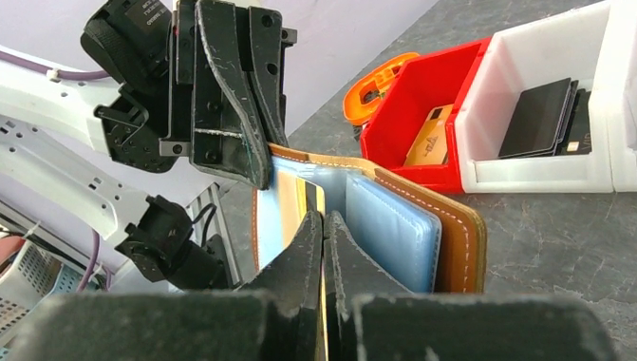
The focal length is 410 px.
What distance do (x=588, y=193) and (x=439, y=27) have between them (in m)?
0.479

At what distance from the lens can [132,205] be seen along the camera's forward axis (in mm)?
508

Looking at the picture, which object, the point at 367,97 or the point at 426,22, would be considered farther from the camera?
the point at 426,22

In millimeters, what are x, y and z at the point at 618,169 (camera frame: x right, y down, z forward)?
(214, -8, 285)

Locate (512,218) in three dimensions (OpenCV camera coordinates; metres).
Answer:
(0.173, 0.034, 0.362)

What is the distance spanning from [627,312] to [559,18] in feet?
0.889

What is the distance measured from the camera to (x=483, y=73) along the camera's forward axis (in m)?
0.399

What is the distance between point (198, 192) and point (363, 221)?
78.0 cm

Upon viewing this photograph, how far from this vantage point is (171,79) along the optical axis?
251 mm

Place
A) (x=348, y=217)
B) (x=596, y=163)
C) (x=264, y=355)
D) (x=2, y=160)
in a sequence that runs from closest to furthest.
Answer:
(x=264, y=355) → (x=348, y=217) → (x=596, y=163) → (x=2, y=160)

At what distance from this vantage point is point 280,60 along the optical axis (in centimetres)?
25.1

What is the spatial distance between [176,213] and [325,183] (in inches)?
17.03

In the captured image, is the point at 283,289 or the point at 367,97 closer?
the point at 283,289

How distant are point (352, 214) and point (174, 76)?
16.0cm

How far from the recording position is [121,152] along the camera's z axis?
37.0cm

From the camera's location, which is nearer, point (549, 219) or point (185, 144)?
point (185, 144)

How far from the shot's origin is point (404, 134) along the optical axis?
1.658ft

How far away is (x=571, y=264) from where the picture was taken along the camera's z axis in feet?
0.996

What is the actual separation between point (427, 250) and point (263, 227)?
0.365 ft

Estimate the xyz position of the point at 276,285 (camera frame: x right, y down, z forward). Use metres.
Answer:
(-0.008, 0.021, 0.083)

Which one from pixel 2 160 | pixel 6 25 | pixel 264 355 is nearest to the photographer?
pixel 264 355

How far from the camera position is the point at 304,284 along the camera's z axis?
0.083 m

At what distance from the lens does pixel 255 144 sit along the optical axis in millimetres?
200
